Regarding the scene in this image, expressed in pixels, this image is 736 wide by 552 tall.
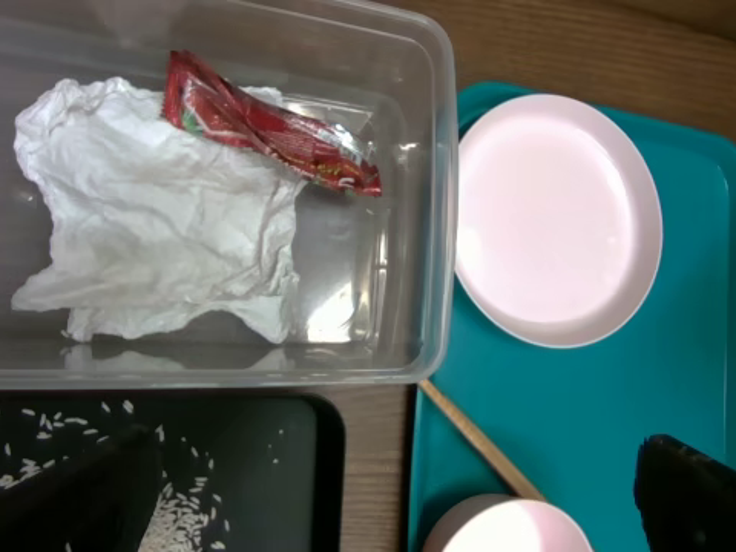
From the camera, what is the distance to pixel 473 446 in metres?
0.343

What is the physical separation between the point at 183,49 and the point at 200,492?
264 millimetres

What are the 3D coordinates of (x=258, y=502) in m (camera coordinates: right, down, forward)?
(-0.067, 0.140, 0.311)

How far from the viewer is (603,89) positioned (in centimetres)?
40.1

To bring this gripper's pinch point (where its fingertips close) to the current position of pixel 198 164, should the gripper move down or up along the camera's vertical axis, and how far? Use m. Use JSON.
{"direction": "up", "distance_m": 0.097}

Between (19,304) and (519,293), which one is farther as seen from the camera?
(519,293)

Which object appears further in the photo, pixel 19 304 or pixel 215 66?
pixel 215 66

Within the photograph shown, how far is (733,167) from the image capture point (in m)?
0.417

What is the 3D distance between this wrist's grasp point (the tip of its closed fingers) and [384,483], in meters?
0.260

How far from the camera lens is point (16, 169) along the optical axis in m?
0.293

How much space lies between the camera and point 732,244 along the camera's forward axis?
16.44 inches

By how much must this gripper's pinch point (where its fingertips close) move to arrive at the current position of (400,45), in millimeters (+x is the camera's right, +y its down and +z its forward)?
(12, -155, 165)

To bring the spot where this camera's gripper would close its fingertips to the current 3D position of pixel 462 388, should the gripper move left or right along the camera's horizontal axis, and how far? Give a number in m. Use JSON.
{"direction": "right", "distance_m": 0.062}

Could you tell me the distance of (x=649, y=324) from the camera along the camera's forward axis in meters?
0.392

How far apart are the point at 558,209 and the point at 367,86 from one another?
171mm

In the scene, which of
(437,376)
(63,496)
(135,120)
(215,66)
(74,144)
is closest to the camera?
(63,496)

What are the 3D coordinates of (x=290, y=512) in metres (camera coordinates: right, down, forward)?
(-0.048, 0.149, 0.315)

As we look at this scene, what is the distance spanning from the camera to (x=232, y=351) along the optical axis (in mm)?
305

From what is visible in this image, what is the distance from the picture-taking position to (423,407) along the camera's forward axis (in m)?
0.331

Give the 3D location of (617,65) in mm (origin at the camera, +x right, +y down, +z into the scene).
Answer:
(211, -179, 407)

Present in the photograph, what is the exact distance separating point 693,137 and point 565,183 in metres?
0.137

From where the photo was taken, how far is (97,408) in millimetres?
295

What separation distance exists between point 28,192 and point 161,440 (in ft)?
0.531

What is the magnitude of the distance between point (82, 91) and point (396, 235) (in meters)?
0.199

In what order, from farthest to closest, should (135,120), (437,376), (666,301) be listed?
(666,301) > (437,376) > (135,120)

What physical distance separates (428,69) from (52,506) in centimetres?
24.4
